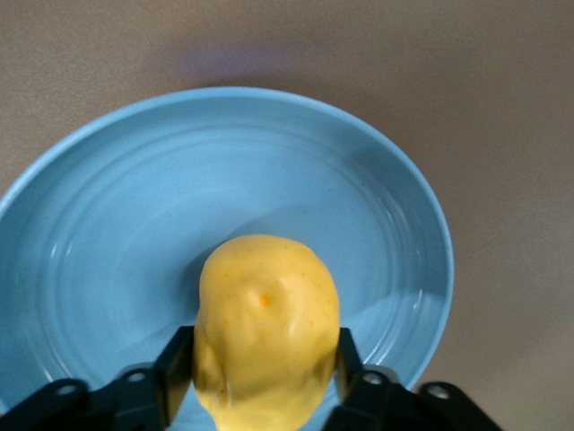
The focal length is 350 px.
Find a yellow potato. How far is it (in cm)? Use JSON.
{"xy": [267, 322], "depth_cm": 12.4}
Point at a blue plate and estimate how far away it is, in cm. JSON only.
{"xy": [112, 222], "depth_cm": 14.0}
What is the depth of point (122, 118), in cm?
11.0
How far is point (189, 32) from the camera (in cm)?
12.6
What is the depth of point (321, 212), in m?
0.155
